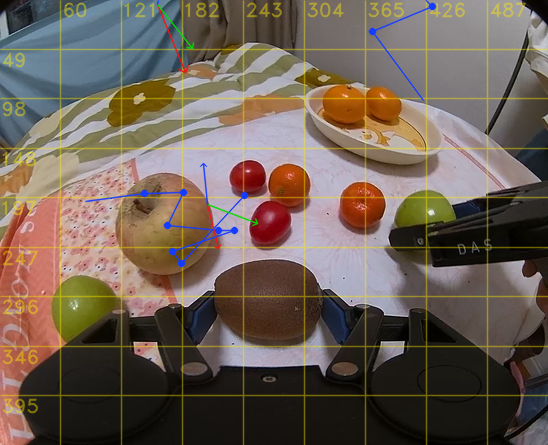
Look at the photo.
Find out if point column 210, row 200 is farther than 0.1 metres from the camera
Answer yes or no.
yes

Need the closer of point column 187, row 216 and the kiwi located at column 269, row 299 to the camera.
the kiwi located at column 269, row 299

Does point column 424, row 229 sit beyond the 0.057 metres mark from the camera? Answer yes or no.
yes

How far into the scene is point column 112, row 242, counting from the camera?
0.202 metres

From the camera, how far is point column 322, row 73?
0.861 metres

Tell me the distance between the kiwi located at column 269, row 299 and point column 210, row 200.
0.135 metres

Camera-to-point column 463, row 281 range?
0.180 metres

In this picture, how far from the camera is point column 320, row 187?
0.244 metres

